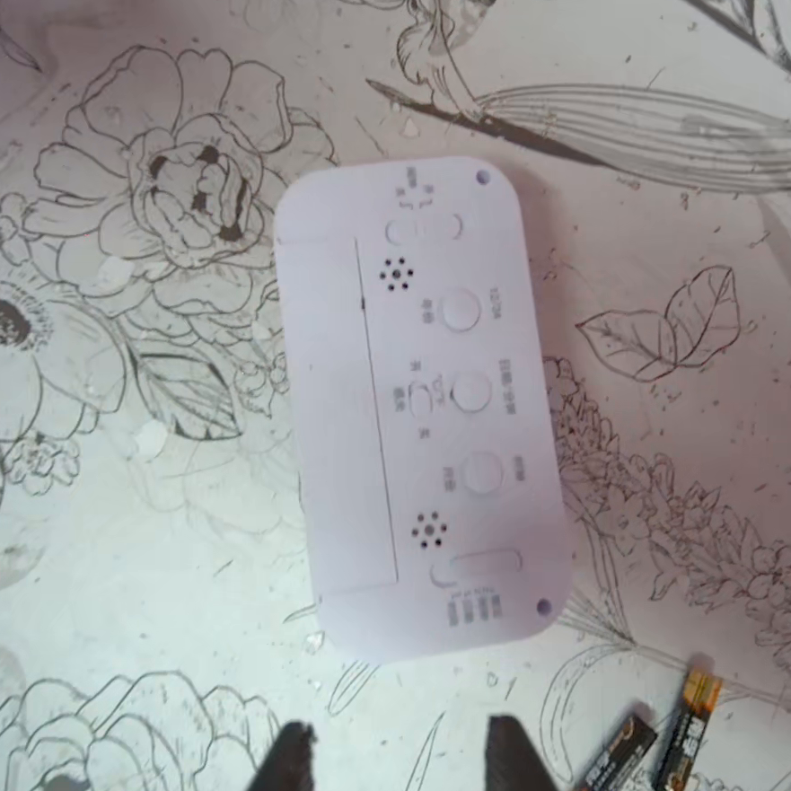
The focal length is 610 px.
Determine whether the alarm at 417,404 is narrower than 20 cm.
Yes
